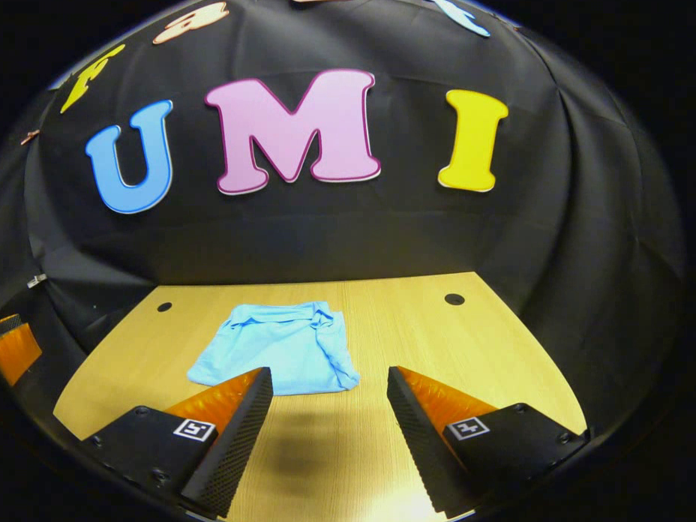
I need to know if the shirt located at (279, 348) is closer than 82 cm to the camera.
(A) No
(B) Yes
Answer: B
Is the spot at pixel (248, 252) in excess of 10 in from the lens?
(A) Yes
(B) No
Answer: A
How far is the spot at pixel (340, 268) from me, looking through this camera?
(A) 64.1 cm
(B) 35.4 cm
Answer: A
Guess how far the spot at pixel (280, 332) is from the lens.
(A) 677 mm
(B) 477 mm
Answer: B
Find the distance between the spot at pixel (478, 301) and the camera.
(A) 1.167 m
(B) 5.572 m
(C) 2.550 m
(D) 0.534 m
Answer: D
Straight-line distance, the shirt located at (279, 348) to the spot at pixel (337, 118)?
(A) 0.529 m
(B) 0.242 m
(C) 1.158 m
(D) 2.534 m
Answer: A
